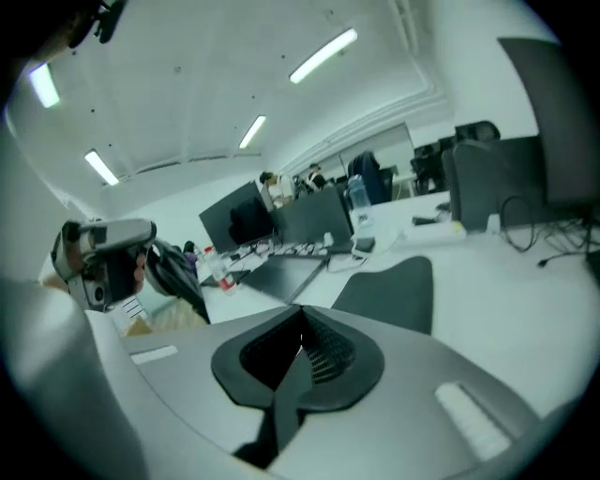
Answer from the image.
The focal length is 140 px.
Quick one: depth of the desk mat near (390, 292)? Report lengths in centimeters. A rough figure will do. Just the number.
27
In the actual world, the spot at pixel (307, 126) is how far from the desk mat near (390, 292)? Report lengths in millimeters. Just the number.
4182
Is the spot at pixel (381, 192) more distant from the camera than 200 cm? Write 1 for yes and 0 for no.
0
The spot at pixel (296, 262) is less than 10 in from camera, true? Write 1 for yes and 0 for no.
0
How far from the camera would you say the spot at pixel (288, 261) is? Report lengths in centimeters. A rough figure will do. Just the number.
62
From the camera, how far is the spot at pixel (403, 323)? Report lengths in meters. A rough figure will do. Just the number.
0.19
